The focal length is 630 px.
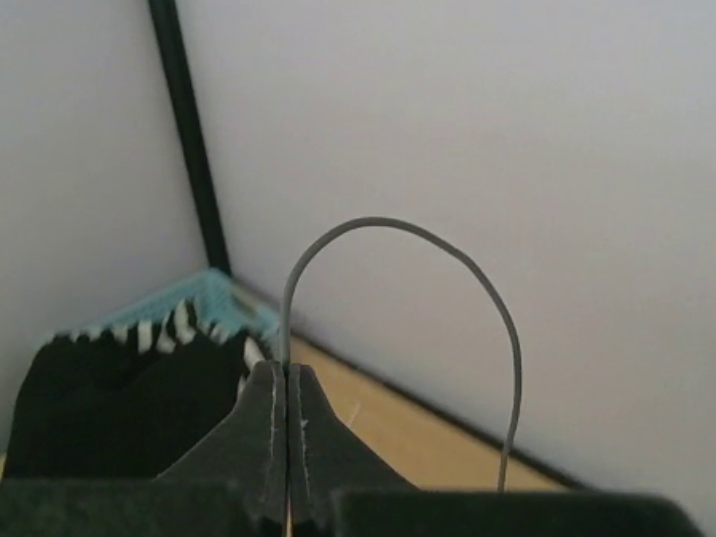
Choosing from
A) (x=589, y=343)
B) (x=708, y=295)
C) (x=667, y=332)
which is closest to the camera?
(x=708, y=295)

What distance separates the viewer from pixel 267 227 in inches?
37.16

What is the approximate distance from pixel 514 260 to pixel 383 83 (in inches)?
8.97

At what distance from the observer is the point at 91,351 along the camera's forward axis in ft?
2.602

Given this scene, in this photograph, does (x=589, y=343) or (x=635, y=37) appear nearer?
(x=635, y=37)

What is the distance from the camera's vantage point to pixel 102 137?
0.850 m

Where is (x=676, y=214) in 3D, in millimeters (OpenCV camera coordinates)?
(256, -43, 522)

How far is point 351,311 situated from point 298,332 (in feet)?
0.532

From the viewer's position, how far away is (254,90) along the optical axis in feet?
2.667

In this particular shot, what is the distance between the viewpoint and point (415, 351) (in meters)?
0.838

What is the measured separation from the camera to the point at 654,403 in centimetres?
62.7

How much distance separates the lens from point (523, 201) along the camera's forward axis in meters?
0.614

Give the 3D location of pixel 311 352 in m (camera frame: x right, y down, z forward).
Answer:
(-0.071, 0.131, 0.964)

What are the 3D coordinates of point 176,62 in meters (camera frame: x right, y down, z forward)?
(-0.257, -0.291, 0.881)

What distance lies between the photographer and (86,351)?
79.2 cm

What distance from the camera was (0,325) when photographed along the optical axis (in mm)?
812

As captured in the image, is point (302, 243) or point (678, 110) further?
point (302, 243)

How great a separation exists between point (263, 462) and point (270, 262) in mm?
910

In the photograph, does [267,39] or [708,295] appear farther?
[267,39]

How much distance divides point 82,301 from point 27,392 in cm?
18.3

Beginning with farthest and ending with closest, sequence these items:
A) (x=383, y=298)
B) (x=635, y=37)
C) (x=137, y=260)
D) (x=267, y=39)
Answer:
1. (x=137, y=260)
2. (x=383, y=298)
3. (x=267, y=39)
4. (x=635, y=37)

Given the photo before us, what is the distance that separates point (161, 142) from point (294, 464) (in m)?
0.914

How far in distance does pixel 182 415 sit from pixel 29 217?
0.337 metres
